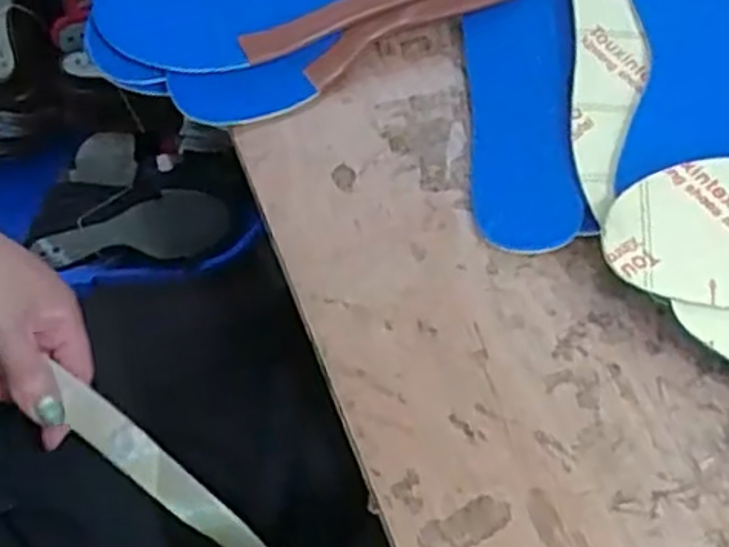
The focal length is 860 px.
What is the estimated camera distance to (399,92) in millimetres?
461

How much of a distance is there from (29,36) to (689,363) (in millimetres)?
1057

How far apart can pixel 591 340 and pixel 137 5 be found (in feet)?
0.920

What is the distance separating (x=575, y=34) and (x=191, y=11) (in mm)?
202

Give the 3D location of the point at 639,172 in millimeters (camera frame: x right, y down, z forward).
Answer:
(128, -48, 416)

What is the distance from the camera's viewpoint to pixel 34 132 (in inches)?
45.82

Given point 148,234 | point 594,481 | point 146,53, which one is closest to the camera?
point 594,481

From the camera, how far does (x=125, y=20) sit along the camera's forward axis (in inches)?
17.10

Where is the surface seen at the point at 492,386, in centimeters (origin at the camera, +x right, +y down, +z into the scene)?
(5.5, 4.8, 38.6)

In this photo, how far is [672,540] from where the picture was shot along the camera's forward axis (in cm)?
36.1

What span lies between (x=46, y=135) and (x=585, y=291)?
93.9 cm

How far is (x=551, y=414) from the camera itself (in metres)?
0.382

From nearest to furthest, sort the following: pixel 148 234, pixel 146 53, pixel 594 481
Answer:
pixel 594 481 → pixel 146 53 → pixel 148 234

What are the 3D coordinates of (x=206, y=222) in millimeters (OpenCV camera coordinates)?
(-188, -61, 1005)

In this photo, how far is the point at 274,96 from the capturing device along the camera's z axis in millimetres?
447

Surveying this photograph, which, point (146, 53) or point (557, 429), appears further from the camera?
point (146, 53)

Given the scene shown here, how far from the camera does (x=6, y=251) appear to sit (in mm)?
450

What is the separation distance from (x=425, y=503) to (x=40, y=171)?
93.7cm

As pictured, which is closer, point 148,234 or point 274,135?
point 274,135

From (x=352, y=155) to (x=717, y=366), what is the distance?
19.3 centimetres

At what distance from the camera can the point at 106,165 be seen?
1094 mm

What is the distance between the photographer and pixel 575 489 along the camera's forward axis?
0.368m

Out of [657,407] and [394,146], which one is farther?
[394,146]
